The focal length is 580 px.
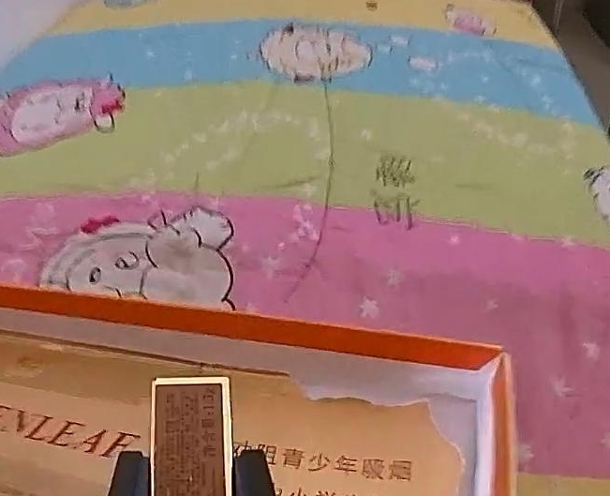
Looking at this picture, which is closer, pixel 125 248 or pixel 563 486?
pixel 563 486

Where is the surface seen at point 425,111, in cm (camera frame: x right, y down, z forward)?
(8.2, -9.1, 37.2)

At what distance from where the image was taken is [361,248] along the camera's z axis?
277mm

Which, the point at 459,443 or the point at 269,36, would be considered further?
the point at 269,36

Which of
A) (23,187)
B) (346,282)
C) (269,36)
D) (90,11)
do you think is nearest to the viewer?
(346,282)

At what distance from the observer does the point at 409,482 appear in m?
0.187

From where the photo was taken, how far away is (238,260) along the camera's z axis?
269 mm

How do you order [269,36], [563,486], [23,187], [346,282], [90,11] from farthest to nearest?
[90,11] > [269,36] > [23,187] > [346,282] > [563,486]

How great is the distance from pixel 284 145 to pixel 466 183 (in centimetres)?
10.8

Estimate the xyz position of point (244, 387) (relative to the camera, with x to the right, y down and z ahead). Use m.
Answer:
(-0.023, 0.054, 0.216)

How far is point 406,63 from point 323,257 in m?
0.224

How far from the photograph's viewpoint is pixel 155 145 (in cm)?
34.7

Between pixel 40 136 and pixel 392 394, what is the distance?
11.72 inches

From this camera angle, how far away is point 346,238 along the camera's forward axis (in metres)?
0.281

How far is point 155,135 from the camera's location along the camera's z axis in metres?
0.354

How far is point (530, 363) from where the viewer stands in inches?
9.02

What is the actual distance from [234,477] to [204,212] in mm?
200

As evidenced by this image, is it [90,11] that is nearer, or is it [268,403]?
[268,403]

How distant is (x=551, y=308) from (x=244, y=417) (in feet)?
0.492

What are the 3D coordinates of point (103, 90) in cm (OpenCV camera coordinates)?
(-14.8, -12.3, 40.9)

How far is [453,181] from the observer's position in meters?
0.316

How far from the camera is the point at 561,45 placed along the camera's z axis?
1754 mm

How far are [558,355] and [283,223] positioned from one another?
0.146 metres
